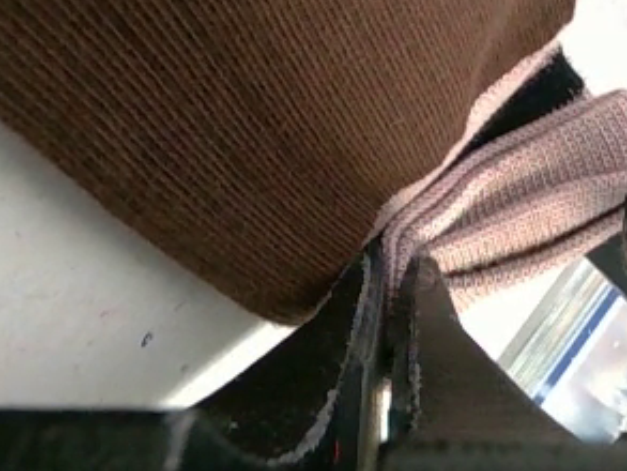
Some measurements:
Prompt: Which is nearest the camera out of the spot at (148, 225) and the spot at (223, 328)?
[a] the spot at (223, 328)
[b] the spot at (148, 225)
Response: b

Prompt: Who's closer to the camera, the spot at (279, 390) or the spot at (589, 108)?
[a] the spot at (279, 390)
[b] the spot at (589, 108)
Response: a

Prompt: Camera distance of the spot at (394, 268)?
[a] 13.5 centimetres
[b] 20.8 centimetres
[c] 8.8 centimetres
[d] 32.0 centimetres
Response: a

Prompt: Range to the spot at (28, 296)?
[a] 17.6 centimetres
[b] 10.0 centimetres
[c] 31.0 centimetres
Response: b

